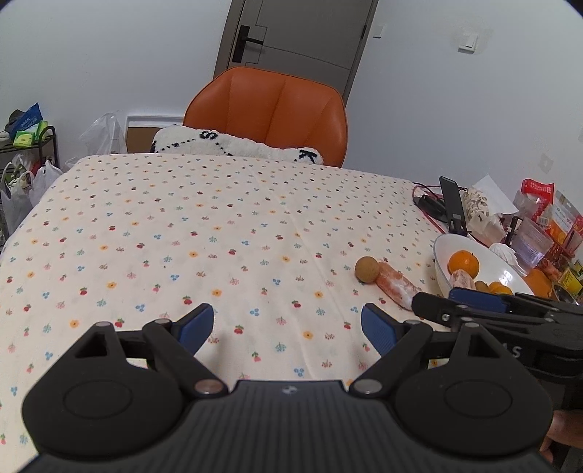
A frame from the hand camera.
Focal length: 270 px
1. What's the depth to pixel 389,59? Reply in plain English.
The camera depth at pixel 389,59 is 121.9 centimetres.
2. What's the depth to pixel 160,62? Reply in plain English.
The camera depth at pixel 160,62 is 114.6 centimetres.
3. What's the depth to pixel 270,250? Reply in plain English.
The camera depth at pixel 270,250 is 27.0 centimetres.
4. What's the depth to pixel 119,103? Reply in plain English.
The camera depth at pixel 119,103 is 119.5 centimetres.
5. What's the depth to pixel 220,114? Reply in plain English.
The camera depth at pixel 220,114 is 71.5 centimetres.
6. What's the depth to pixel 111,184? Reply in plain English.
The camera depth at pixel 111,184 is 29.6 centimetres.
